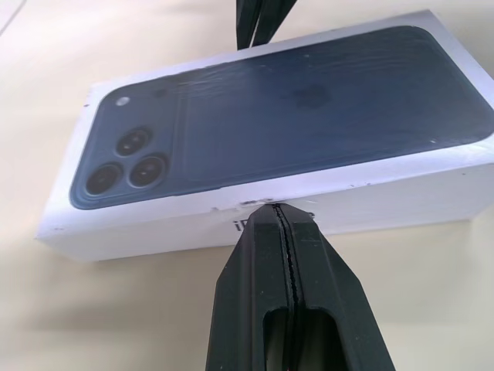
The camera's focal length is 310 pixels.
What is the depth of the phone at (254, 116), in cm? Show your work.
True size ≈ 15.0 cm
Opposite edges: (84, 148), (466, 78)
Apparent size = √((466 - 84)² + (148 - 78)²) = 388 px
Depth = focal length × true size / apparent size = 310 × 15.0 / 388 = 12.0 cm
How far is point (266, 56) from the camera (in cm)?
13.7
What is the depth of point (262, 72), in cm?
13.1
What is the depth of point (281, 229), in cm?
7.7
